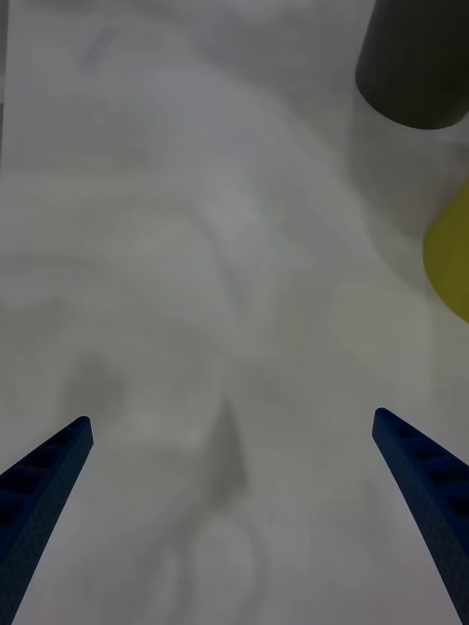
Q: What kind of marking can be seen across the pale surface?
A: soft, blurry grey streaks
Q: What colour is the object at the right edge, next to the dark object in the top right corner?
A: yellow
Q: Tell me the distance from the viewpoint to the point near x=420, y=59. Measure in cm. Return JSON.
A: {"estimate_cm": 40.7}
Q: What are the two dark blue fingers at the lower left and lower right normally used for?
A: They are used to grip and hold objects.
